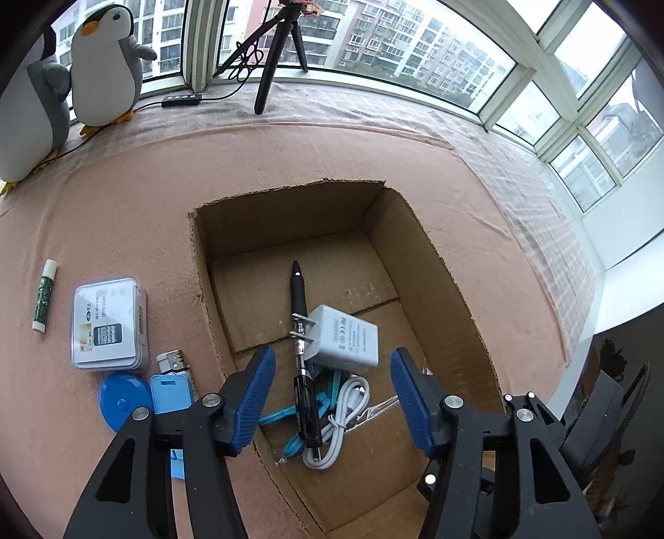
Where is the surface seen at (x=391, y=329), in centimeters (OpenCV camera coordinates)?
(5.2, 4.2, 22.1)

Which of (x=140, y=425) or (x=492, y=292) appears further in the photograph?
(x=492, y=292)

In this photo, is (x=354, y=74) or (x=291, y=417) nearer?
(x=291, y=417)

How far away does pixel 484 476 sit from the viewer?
114 mm

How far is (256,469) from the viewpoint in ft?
0.47

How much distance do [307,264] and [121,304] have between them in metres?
0.16

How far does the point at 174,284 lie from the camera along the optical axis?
0.18m

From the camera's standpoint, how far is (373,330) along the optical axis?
0.18 m

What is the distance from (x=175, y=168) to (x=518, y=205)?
2.174ft

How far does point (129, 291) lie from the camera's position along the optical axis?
0.473 feet

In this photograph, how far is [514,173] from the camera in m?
0.57

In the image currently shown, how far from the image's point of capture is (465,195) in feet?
1.23

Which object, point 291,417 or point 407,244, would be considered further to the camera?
point 407,244

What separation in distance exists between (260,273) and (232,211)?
0.193 feet

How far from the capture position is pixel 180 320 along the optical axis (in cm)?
17.2

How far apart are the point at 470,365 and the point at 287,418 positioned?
15.1cm

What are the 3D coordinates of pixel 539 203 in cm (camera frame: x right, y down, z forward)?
(62.1, -23.9, 55.7)
